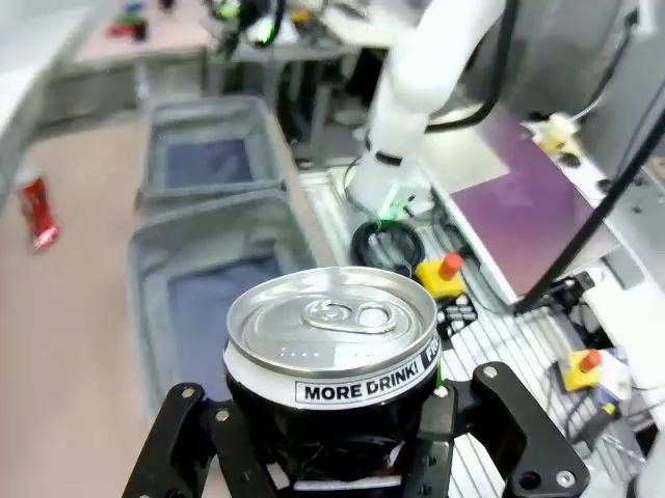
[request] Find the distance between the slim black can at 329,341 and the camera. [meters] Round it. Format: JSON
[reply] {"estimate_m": 0.10}
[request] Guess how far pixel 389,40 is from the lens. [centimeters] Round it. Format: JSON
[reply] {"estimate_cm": 165}
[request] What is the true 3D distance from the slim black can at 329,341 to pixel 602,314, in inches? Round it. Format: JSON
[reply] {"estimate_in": 32}
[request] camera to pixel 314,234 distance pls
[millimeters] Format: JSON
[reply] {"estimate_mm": 613}
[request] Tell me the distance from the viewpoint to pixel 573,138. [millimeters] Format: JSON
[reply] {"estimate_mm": 981}
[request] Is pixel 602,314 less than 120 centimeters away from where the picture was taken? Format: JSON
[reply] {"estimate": true}
